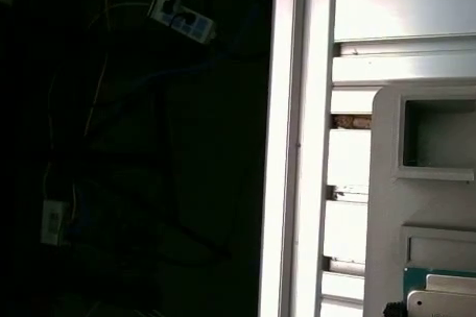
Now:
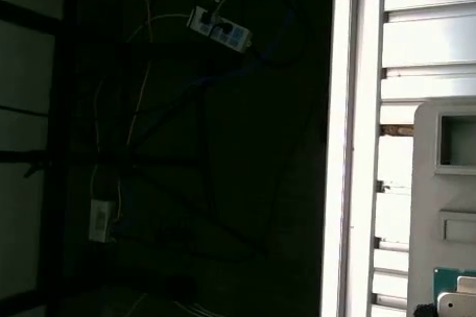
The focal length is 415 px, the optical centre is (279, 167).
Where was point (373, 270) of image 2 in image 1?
[320, 298]
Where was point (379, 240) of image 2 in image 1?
[329, 259]
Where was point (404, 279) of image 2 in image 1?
[357, 310]
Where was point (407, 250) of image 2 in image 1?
[362, 274]
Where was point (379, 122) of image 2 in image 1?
[330, 111]
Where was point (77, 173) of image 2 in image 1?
[28, 171]
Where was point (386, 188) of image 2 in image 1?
[339, 194]
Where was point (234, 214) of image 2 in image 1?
[195, 215]
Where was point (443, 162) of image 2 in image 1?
[407, 162]
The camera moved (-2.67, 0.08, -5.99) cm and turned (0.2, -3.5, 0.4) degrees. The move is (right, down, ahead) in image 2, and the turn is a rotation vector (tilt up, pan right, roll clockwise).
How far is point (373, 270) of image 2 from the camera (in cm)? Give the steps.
Match in image 1: (320, 298)
Lens distortion: small
Without the rotation = (320, 298) rotated by (-0.2, 3.5, -0.4) degrees = (347, 300)
Parallax in y = 300 - 270 = 30 px
Pixels from centre = 300 - 167 = 133 px
Depth = (focal length * move down - pixels from centre * move ahead) / parallax = (415 * 0.08 - 133 * (-5.99)) / 30 = (33.2 - (-796.67)) / 30 = 829.87 / 30 = 27.7 cm
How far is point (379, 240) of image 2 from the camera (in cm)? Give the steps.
Match in image 1: (329, 259)
Lens distortion: small
Without the rotation = (329, 259) rotated by (-0.2, 3.5, -0.4) degrees = (356, 261)
Parallax in x = 356 - 379 = -23 px
Pixels from centre = 356 - 279 = 77 px
Depth = (focal length * move right - pixels from centre * move ahead) / parallax = (415 * (-2.67) - 77 * (-5.99)) / (-23) = (-1108.05 - (-461.23)) / (-23) = -646.82 / (-23) = 28.1 cm
